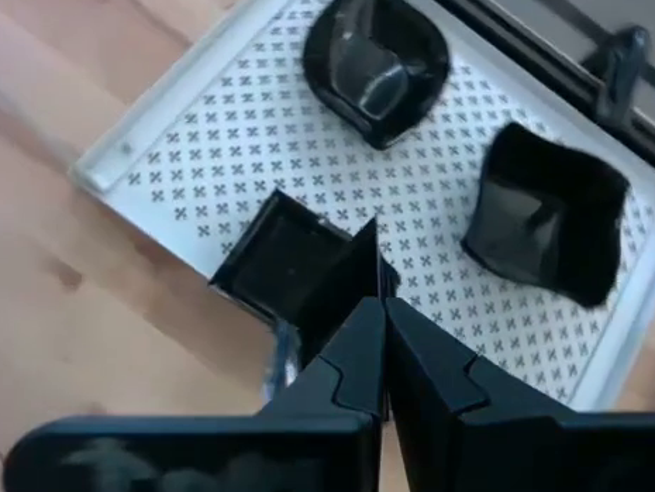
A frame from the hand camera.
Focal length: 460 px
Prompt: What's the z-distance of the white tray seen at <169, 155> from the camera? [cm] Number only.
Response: 26.4

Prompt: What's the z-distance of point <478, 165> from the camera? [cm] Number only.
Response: 29.0

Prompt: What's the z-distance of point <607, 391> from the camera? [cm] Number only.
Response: 26.4

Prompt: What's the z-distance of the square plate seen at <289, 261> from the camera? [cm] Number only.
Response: 24.8

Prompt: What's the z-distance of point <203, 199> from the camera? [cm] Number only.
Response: 26.1

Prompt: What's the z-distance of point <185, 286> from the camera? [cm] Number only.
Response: 25.1

